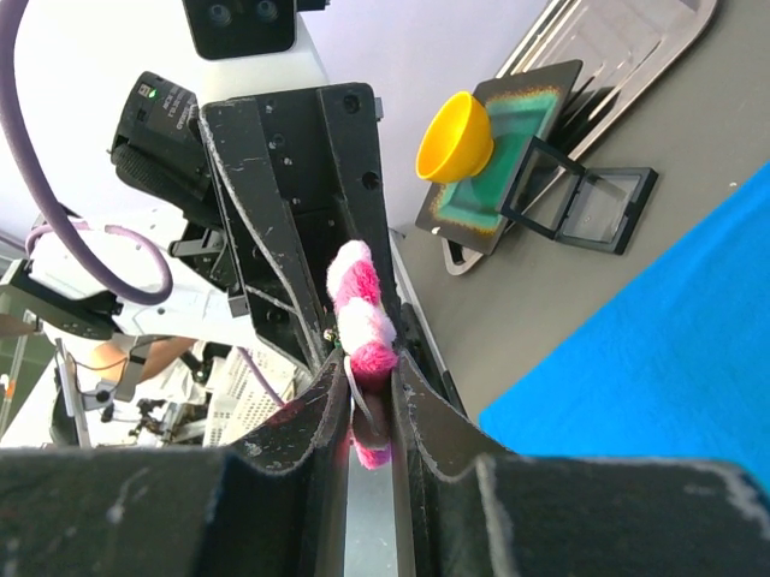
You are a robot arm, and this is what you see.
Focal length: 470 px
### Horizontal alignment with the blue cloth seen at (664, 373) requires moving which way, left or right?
Right

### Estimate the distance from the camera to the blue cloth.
299 mm

